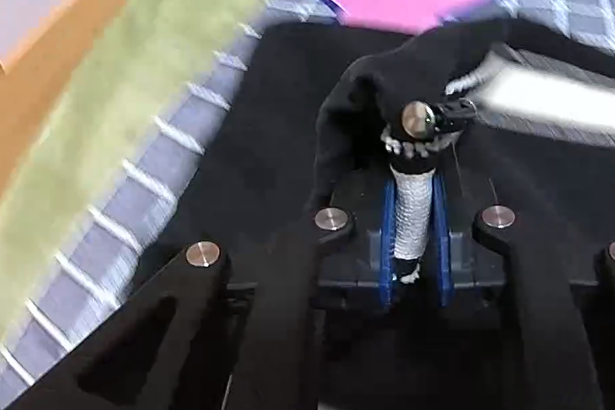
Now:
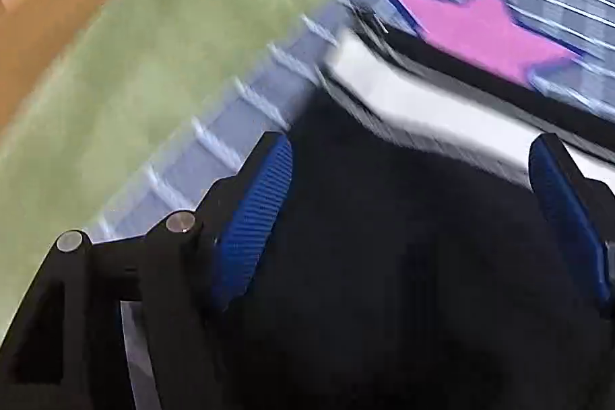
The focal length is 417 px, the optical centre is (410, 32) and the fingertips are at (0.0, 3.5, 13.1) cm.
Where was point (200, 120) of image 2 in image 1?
[161, 118]
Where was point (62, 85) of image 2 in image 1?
[59, 120]
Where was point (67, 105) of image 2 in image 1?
[64, 133]
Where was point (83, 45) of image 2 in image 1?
[72, 88]
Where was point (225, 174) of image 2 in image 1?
[186, 153]
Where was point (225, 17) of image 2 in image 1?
[179, 41]
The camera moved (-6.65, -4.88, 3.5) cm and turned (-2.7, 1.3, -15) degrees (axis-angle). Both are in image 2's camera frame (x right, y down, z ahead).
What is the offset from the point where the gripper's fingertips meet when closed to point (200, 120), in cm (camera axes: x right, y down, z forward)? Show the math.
Same point in image 1: (161, 118)
Lens distortion: too large to triangulate
Depth by eye ≈ 21.1 cm
Right of the camera ≈ -11.9 cm
Down from the camera ≈ 4.9 cm
From the fingertips = (right, down, depth) − fingertips = (-11.9, 4.9, 21.1) − (0.0, 3.5, 13.1) = (-11.9, 1.4, 8.0) cm
Between the fingers? no
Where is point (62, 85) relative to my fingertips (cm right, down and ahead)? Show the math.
Same point in image 1: (59, 120)
Lens distortion: too large to triangulate
Depth by eye ≈ 19.1 cm
Right of the camera ≈ -21.7 cm
Down from the camera ≈ 3.3 cm
From the fingertips = (right, down, depth) − fingertips = (-21.7, 3.3, 19.1) − (0.0, 3.5, 13.1) = (-21.7, -0.2, 6.0) cm
Between the fingers? no
